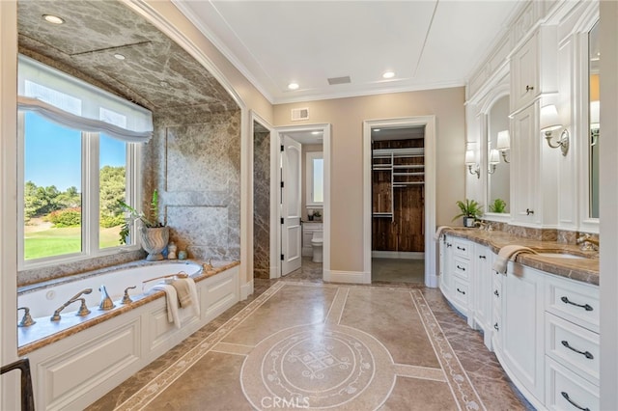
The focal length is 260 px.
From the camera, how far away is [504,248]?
1741 mm

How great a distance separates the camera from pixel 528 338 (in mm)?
1526

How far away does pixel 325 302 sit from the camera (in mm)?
3232

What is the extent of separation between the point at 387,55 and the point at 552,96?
172 centimetres

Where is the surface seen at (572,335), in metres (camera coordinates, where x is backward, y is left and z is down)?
(-1.25, -1.26, 0.62)

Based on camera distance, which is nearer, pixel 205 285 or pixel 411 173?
pixel 205 285

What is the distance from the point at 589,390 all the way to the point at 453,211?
9.30ft

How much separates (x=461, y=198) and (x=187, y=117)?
3.95 meters

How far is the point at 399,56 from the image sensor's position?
3141mm

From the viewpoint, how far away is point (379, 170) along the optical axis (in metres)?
6.14

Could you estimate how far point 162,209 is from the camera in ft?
11.7

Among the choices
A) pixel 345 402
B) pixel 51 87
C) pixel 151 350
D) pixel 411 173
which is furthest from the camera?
pixel 411 173

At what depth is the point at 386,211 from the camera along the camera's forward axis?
614 centimetres

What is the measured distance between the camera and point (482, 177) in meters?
3.34

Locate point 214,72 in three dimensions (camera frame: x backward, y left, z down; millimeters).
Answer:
(-2746, 987, -1391)

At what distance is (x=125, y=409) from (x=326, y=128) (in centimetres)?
379

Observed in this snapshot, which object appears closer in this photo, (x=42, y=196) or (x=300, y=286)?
(x=42, y=196)

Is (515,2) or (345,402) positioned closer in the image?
(345,402)

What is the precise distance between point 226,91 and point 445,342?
339 centimetres

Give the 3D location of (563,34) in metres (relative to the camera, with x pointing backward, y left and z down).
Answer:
(-2.01, -1.96, -1.32)

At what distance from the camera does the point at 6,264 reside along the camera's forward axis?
3.56ft

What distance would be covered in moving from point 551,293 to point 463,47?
282 centimetres

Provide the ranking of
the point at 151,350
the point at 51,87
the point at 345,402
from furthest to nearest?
the point at 51,87, the point at 151,350, the point at 345,402
